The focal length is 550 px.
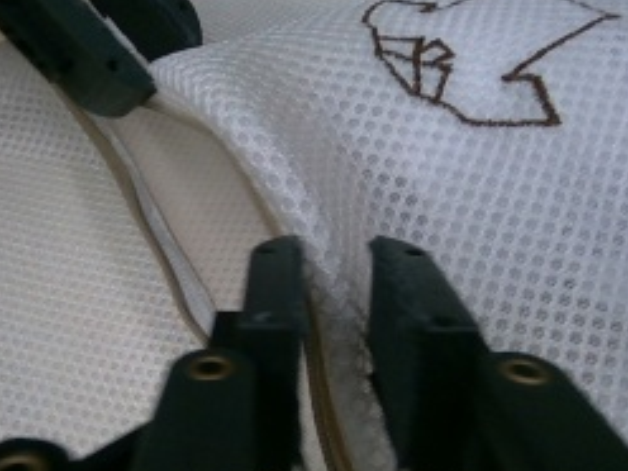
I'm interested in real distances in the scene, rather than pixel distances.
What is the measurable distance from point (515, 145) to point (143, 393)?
0.415 feet

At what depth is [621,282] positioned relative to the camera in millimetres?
125

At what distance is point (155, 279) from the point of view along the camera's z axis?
186 mm

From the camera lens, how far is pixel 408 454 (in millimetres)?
75

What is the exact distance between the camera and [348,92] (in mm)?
124

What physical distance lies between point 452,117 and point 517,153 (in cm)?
1.6

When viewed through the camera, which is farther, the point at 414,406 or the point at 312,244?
the point at 312,244

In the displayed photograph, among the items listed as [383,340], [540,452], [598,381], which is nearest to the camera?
[540,452]

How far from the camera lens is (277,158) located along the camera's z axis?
0.115 metres

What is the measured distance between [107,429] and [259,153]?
0.335 ft

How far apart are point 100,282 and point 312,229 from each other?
0.108 meters

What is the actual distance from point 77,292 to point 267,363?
134 millimetres

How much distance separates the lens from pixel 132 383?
168 mm

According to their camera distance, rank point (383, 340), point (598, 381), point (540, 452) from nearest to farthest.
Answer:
1. point (540, 452)
2. point (383, 340)
3. point (598, 381)

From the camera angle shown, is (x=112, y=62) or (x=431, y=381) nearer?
(x=431, y=381)

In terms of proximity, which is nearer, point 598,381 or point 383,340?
point 383,340

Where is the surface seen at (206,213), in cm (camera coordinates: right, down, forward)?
(-3.8, -0.7, 19.1)

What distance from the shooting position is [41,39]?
133mm

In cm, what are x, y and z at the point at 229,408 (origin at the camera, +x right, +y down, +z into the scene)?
(-0.9, 1.9, 6.0)

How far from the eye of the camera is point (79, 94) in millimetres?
142

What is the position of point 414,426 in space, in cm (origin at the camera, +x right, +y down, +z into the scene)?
(1.3, 2.6, 7.4)

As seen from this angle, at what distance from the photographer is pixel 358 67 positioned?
0.424ft

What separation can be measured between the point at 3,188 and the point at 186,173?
0.073 meters
